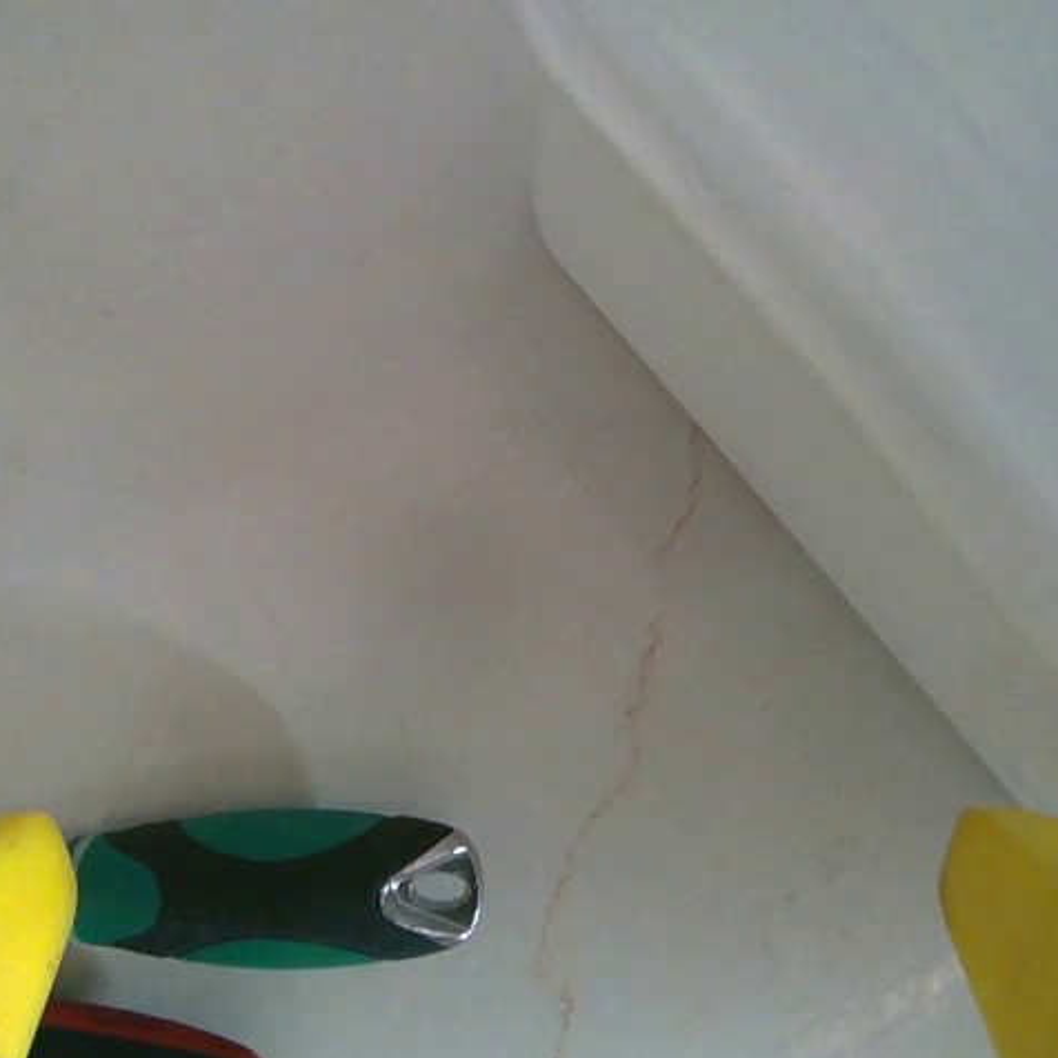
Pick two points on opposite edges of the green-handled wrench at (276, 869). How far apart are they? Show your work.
Actual span ≈ 2.3 cm
Edge pixels: (276, 810), (276, 967)
Apparent span = 967 - 810 = 157 px
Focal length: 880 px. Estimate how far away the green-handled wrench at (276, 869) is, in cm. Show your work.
Depth = focal length × actual span / apparent span = 880 × 2.3 / 157 = 12.9 cm
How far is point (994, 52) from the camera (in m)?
0.158
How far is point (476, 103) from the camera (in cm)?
15.4
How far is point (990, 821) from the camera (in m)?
0.086
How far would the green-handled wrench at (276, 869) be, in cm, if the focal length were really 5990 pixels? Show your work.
Depth = focal length × actual span / apparent span = 5990 × 2.3 / 157 = 87.8 cm
